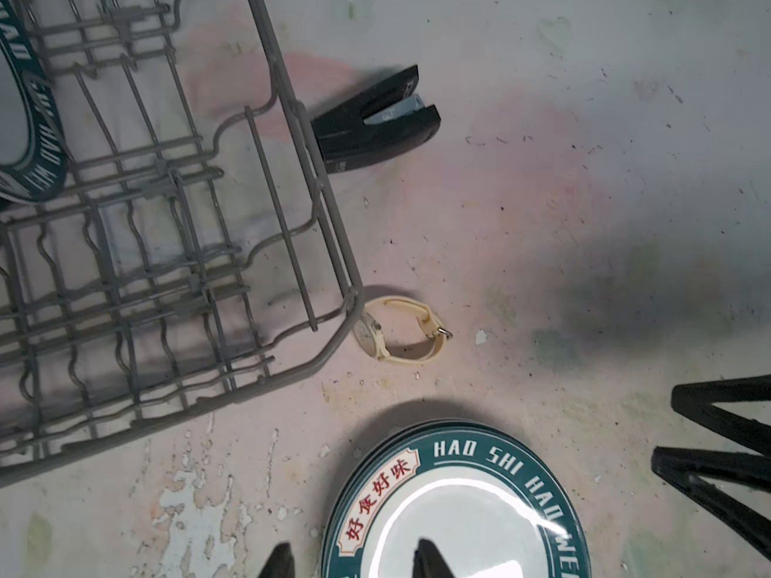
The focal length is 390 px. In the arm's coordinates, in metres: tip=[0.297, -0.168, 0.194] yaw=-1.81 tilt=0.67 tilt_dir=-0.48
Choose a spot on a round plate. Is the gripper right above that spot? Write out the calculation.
Round plate: pixel (454, 484)
Going straight down, the gripper lands at: (304, 449)
Error right in the image ≈ 0.101 m
Error up in the image ≈ -0.023 m
Image right, in the arm's axes = (cos(yaw), sin(yaw)) = (cos(-1.81), sin(-1.81)) = (-0.237, -0.972)
Image up, in the arm's axes = (-sin(yaw), cos(yaw)) = (0.972, -0.237)
Move = error right × image right + error up × image up = 0.101 × (-0.237, -0.972) + (-0.023) × (0.972, -0.237) = (-0.046, -0.093) m
Goal = tip + move = (0.297, -0.168) + (-0.046, -0.093) = (0.251, -0.261) m
Length of the move = √((-0.046)² + (-0.093)²) = 0.104 m
Lined up (within 0.02 m)? 0.104 ≥ 0.02, so no
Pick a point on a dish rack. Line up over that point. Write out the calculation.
Dish rack: pixel (129, 303)
Going straight down, the gripper lands at: (304, 449)
Error right in the image ≈ -0.117 m
Error up in the image ≈ 0.090 m
Image right, in the arm's axes = (cos(yaw), sin(yaw)) = (cos(-1.81), sin(-1.81)) = (-0.237, -0.972)
Image up, in the arm's axes = (-sin(yaw), cos(yaw)) = (0.972, -0.237)
Move = error right × image right + error up × image up = -0.117 × (-0.237, -0.972) + 0.090 × (0.972, -0.237) = (0.115, 0.092) m
Goal = tip + move = (0.297, -0.168) + (0.115, 0.092) = (0.412, -0.076) m
Length of the move = √(0.115² + 0.092²) = 0.147 m
Lined up before the move (within 0.02 m)? 0.147 ≥ 0.02, so no
